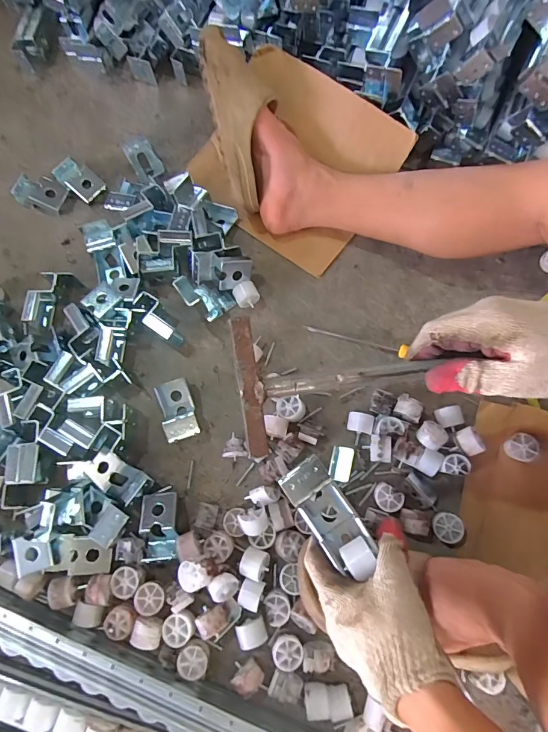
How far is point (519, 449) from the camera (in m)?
0.505
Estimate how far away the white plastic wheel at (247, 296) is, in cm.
61.6
